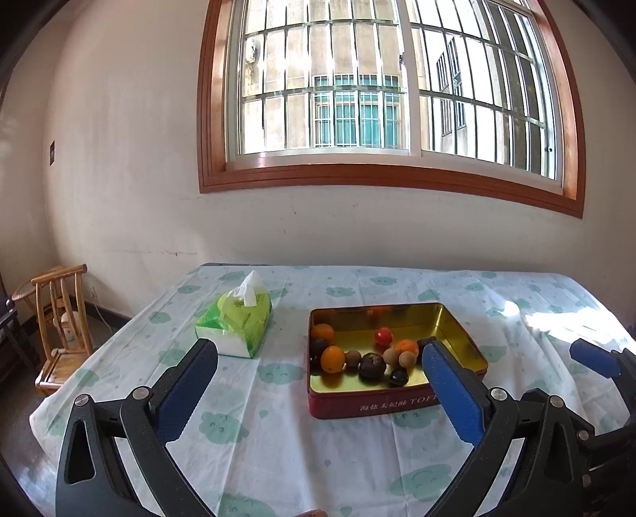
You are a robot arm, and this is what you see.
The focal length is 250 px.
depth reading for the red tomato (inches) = 14.5
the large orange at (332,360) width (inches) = 1.3
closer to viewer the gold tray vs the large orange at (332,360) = large orange
